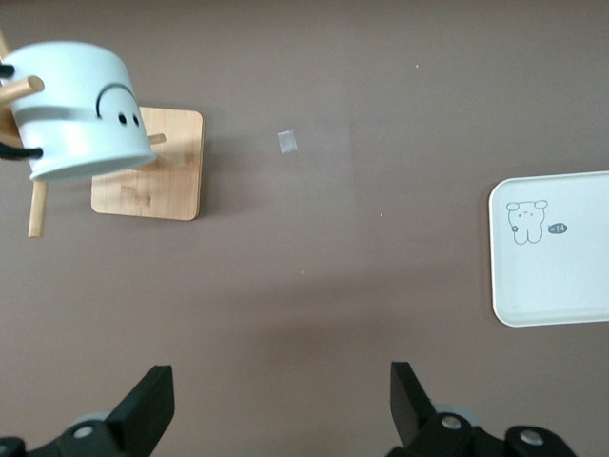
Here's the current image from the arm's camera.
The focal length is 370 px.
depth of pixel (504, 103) About 20.8 inches
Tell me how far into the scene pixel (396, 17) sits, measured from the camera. About 20.7 inches
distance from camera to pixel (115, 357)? About 22.5 inches
